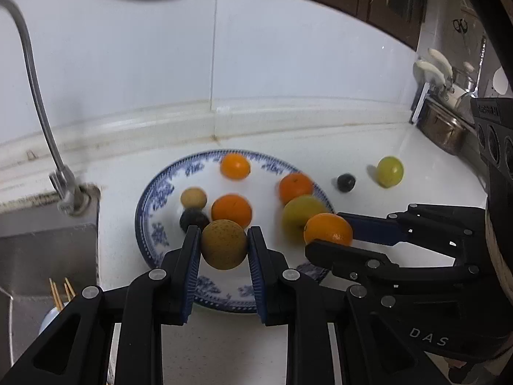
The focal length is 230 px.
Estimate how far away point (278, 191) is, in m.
0.278
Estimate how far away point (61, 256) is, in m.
0.201
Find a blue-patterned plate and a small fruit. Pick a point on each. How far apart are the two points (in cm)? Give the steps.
Blue-patterned plate: pixel (227, 291), depth ~ 17.2 cm
Small fruit: pixel (229, 206), depth ~ 21.3 cm
Offset across the image ~ 6.7 cm
Depth offset = 21.3 - 17.2 = 4.1 cm
Distance = sqrt(offset across the image**2 + depth offset**2) = sqrt(6.7**2 + 4.1**2) = 7.9 cm
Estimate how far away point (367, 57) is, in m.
0.381
